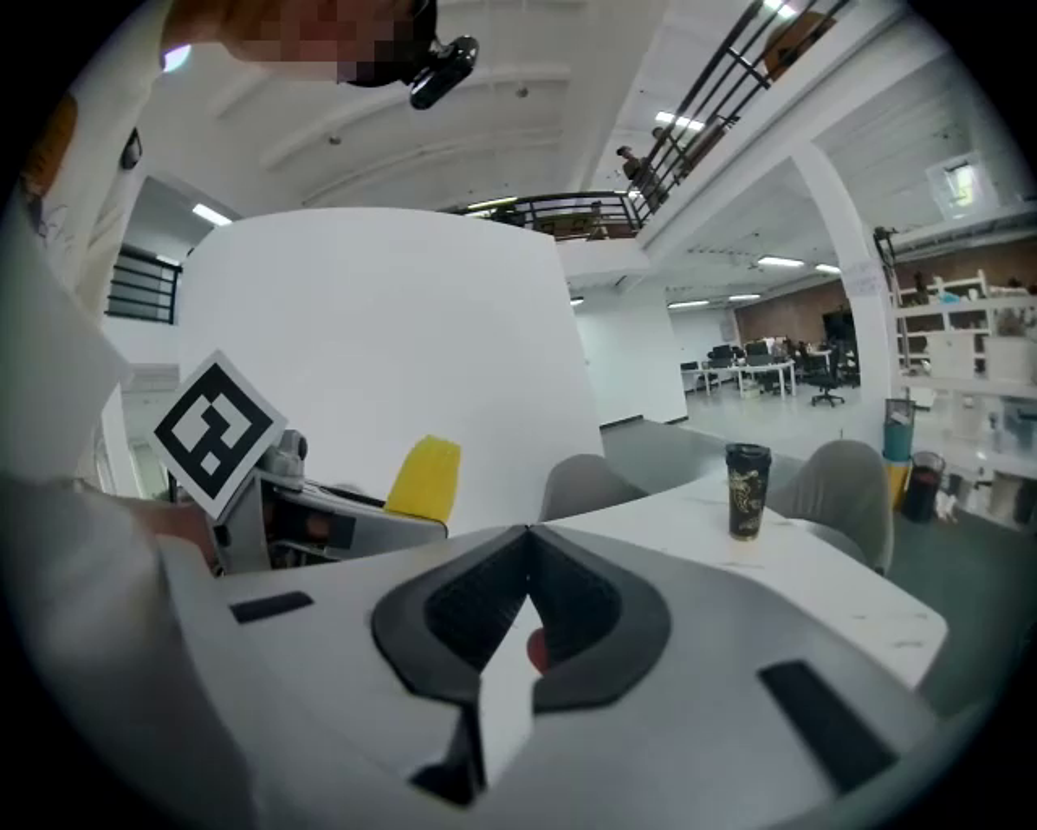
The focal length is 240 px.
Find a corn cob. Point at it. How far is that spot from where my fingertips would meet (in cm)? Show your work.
Where the fingertips would meet: pixel (508, 523), depth ≈ 10.7 cm
Corn cob: pixel (423, 480), depth ≈ 17.4 cm
Forward = object depth - fingertip depth = 17.4 - 10.7 = 6.7 cm
Right of the fingertips ≈ -6.9 cm
Down from the fingertips ≈ 0.2 cm
Straight-line distance = sqrt(forward^2 + right^2 + down^2) = sqrt(6.7^2 + (-6.9)^2 + 0.2^2) = 9.6 cm
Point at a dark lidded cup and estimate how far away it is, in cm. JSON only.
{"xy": [746, 487], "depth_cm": 34.8}
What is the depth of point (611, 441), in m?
3.557
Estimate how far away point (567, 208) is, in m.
3.013
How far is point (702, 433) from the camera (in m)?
3.067
